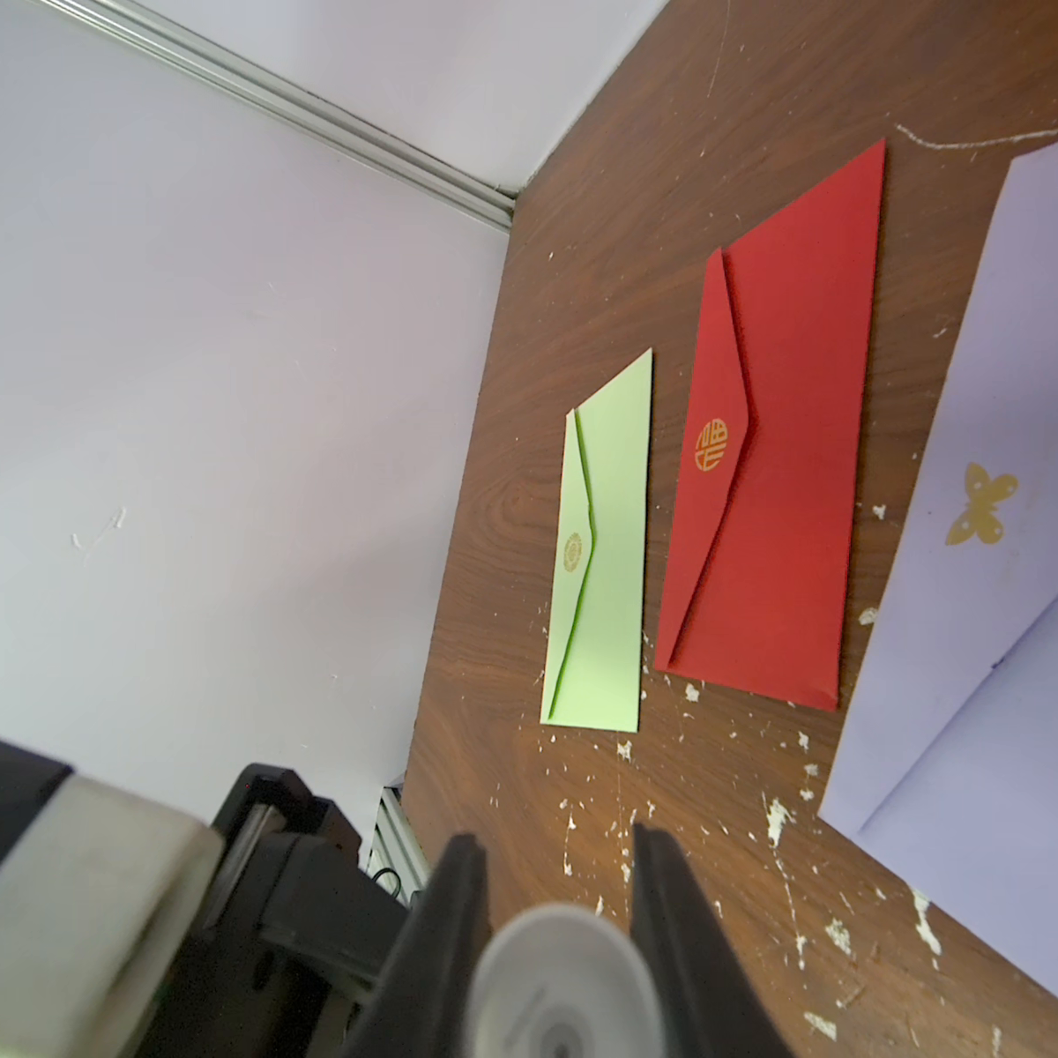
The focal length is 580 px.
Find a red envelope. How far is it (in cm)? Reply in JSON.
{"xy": [762, 523], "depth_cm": 29.4}
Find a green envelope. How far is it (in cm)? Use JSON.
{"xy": [592, 681], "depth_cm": 40.3}
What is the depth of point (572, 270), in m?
0.60
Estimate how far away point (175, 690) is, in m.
0.67
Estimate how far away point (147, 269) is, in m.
0.65
